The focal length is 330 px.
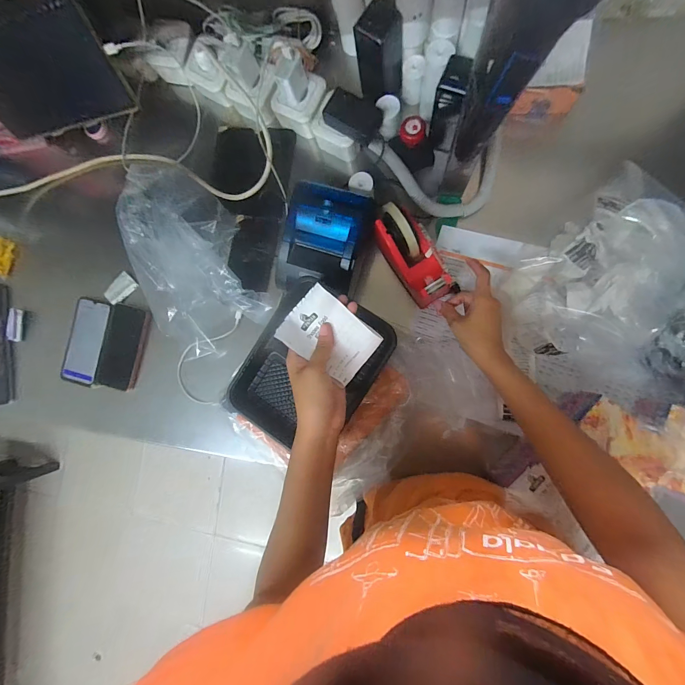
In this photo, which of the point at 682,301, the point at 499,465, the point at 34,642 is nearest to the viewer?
the point at 682,301

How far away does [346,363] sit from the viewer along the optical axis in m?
0.386

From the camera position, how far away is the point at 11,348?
0.686m

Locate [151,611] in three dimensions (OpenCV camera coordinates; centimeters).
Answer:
(-75.4, 106.5, 130.5)

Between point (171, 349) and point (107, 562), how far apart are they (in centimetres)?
133.8

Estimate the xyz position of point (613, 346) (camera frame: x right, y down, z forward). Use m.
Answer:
(0.399, 0.006, 0.486)

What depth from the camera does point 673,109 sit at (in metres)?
0.545

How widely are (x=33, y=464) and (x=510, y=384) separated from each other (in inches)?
69.74

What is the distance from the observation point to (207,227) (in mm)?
557

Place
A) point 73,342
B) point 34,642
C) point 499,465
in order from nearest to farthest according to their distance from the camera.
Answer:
point 499,465 → point 73,342 → point 34,642

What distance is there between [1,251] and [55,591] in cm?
143.0

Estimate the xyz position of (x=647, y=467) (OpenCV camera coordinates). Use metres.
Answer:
(0.369, 0.152, 0.399)

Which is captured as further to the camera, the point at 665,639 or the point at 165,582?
the point at 165,582

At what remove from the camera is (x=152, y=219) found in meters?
0.578

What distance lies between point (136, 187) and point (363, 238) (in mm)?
428

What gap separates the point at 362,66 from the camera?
524mm

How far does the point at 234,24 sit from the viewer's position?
0.554m

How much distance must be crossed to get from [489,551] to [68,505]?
5.930 ft

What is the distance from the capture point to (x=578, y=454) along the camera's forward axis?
339mm

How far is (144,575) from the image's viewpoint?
1.355 m

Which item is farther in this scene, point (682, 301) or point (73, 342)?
point (73, 342)

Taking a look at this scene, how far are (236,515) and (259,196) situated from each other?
131.4 centimetres

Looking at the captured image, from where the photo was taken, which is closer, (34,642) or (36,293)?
(36,293)
